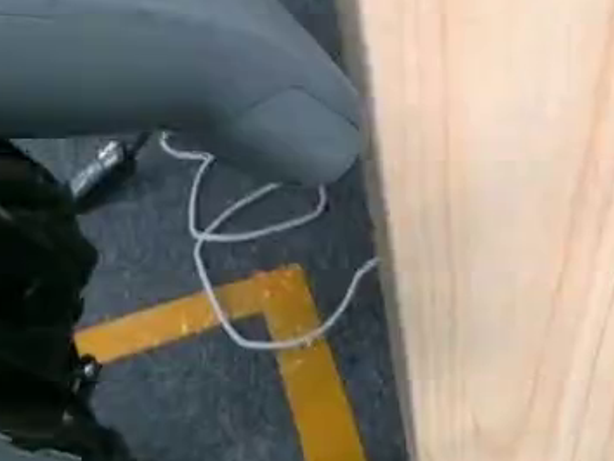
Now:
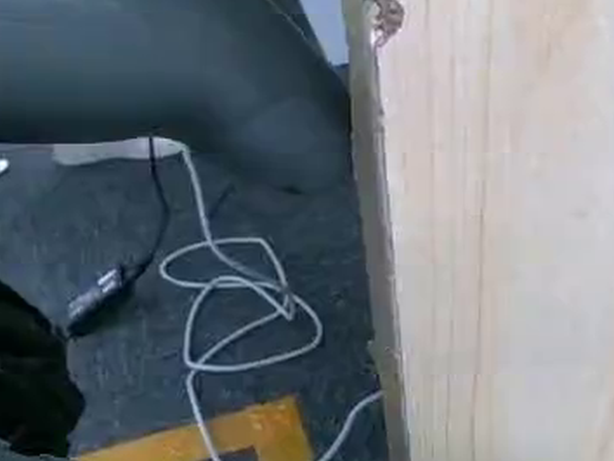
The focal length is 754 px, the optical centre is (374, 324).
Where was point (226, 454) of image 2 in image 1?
[236, 320]
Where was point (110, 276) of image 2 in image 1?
[110, 149]
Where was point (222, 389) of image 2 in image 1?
[229, 257]
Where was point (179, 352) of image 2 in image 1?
[185, 223]
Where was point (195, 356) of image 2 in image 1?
[201, 226]
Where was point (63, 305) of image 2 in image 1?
[66, 181]
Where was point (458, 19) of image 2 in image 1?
out of view
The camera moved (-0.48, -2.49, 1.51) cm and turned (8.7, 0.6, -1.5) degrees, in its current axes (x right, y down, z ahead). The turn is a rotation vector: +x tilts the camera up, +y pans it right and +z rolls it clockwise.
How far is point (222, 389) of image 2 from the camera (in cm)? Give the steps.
Same point in image 1: (229, 257)
Lens distortion: small
With the camera's turn undone = (229, 257) rotated by (-8.7, -0.6, 1.5) degrees = (221, 368)
Shift in y = 368 − 389 = -21 px
Pixels from centre = 368 − 324 = 44 px
Depth = (focal length × move down − pixels from centre × move ahead) / shift = (754 × (-2.49) − 44 × 1.51) / (-21) = (-1877.46 − 66.44) / (-21) = -1943.9 / (-21) = 92.6 cm
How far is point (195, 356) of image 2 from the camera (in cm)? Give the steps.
Same point in image 1: (201, 226)
Lens distortion: small
With the camera's turn undone = (201, 226) rotated by (-8.7, -0.6, 1.5) degrees = (195, 336)
Shift in y = 336 − 356 = -20 px
Pixels from centre = 336 − 324 = 12 px
Depth = (focal length × move down − pixels from centre × move ahead) / shift = (754 × (-2.49) − 12 × 1.51) / (-20) = (-1877.46 − 18.12) / (-20) = -1895.58 / (-20) = 94.8 cm
